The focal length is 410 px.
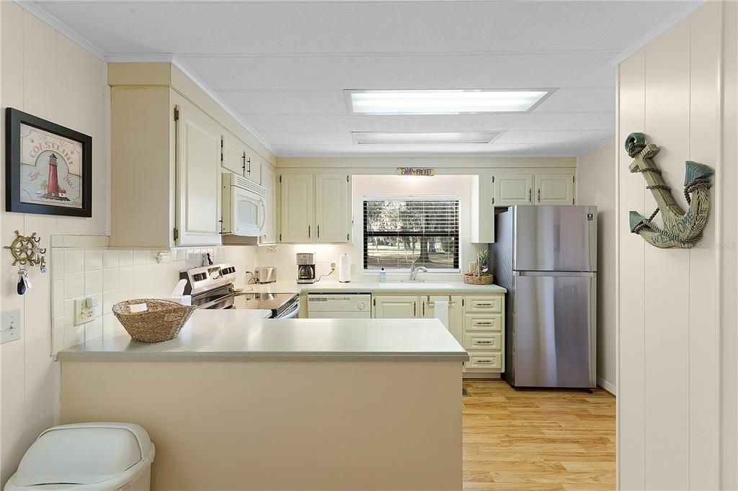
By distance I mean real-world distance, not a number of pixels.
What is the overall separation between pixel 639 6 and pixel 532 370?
3.19 metres

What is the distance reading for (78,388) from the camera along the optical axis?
181cm

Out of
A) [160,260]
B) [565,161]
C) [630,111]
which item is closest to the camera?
[630,111]

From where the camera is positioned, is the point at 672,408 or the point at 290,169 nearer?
the point at 672,408

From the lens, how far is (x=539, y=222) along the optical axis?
3.92 meters

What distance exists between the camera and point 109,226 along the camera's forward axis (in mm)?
2025

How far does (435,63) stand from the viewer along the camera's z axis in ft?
6.77

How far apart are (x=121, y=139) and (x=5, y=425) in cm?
129

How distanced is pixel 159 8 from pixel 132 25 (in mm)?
214

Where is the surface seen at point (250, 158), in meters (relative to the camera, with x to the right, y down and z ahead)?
(-0.96, -0.71, 3.34)

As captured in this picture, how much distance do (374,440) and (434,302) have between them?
95.5 inches

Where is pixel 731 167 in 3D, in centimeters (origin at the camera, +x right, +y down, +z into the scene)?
(114, -25, 131)

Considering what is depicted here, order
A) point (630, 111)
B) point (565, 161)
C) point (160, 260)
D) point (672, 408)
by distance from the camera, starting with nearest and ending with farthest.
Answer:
point (672, 408) < point (630, 111) < point (160, 260) < point (565, 161)

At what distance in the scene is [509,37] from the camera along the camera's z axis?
1.81 m

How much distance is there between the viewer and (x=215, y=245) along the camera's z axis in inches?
101

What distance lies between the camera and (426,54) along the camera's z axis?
1963mm

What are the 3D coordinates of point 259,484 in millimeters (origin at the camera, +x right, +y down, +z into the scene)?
(-486, 1057, 1832)

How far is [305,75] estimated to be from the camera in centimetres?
221

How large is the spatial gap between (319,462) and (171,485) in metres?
0.67

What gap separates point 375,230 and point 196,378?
3.21m

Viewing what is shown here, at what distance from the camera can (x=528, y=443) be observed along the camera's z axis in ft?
9.60

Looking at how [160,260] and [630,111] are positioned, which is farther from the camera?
[160,260]

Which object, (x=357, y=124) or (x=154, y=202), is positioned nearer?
(x=154, y=202)
